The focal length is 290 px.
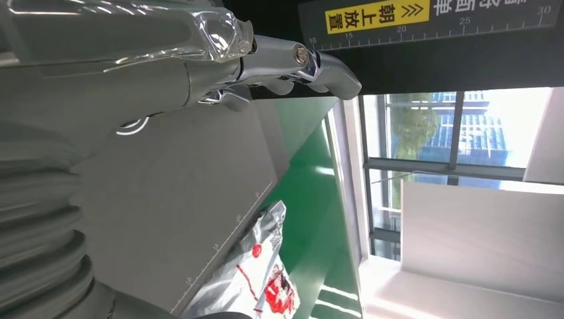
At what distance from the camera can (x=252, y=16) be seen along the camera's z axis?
0.308 m
